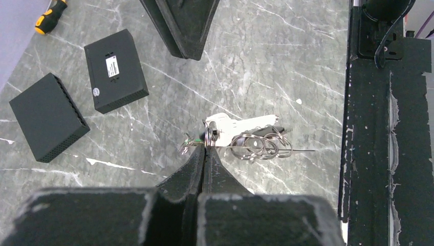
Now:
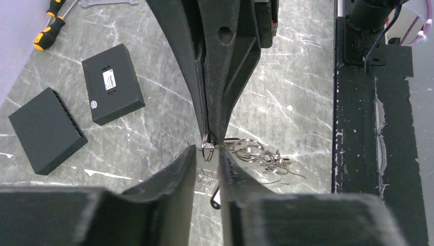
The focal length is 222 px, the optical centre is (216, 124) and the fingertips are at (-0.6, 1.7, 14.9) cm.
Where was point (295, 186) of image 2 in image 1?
[302, 182]
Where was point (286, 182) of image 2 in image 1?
[293, 178]
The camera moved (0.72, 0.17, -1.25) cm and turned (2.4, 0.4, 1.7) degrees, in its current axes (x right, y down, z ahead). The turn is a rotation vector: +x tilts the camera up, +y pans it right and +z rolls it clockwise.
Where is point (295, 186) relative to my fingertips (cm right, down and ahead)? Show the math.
In image 1: (302, 182)
Lens distortion: small
Without the rotation = (302, 182) rotated by (-2.4, -0.4, -1.7) degrees = (303, 189)
Shift in x = 303 - 295 = 8 px, too small to triangulate
Estimated depth ~ 34.9 cm
Right of the camera ~ 12.5 cm
Down from the camera ~ 9.9 cm
From the fingertips = (right, down, depth) - fingertips = (12.5, 9.9, 34.9) - (-0.6, 1.7, 14.9) = (13.1, 8.2, 20.0) cm
Between the fingers? no
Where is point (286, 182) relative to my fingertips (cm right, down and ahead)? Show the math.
In image 1: (293, 178)
Lens distortion: small
Without the rotation = (293, 178) rotated by (-2.4, -0.4, -1.7) degrees = (294, 185)
Shift in x = 294 - 286 = 8 px, too small to triangulate
Estimated depth ~ 35.3 cm
Right of the camera ~ 11.3 cm
Down from the camera ~ 9.3 cm
From the fingertips = (right, down, depth) - fingertips = (11.3, 9.3, 35.3) - (-0.6, 1.7, 14.9) = (11.9, 7.6, 20.4) cm
Between the fingers? no
